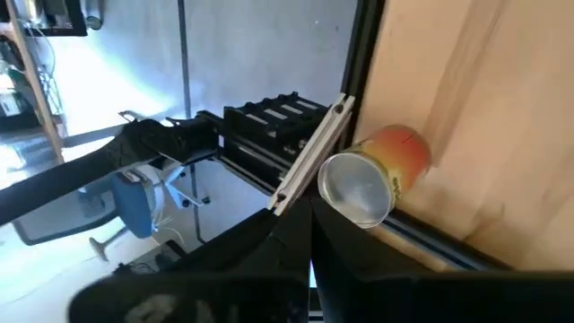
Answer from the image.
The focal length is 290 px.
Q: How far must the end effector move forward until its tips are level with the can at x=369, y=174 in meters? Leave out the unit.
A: 0.108
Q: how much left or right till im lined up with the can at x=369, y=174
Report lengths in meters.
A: right by 0.053
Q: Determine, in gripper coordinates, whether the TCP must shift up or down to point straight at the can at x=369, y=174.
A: down
